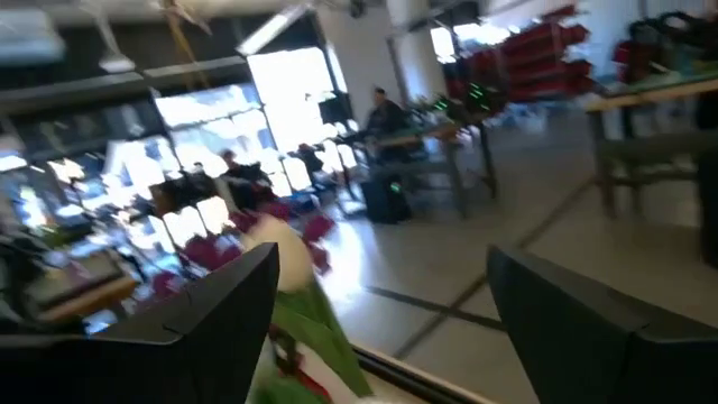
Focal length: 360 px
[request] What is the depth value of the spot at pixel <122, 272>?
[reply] 1.37 meters
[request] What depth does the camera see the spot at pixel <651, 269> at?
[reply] 1.91 meters
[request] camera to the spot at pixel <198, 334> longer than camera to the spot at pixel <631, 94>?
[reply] No
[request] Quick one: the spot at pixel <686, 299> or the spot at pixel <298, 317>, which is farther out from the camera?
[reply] The spot at pixel <686, 299>
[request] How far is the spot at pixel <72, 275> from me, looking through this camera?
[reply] 1.44 meters
